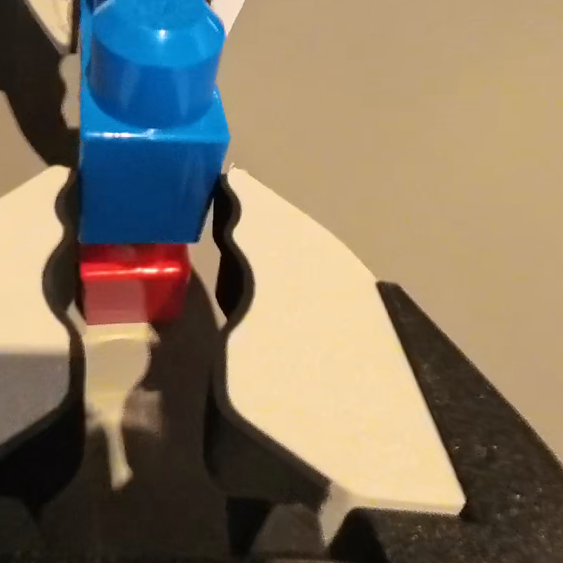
What distance is pixel (82, 197) from the camera at?
~11.9 cm
What's the range from the camera to pixel (31, 293)?
~8.1 cm
Which is the far one, pixel (210, 96) or pixel (524, 496)?
pixel (210, 96)
Which is further off, pixel (325, 456) or pixel (82, 215)?
pixel (82, 215)
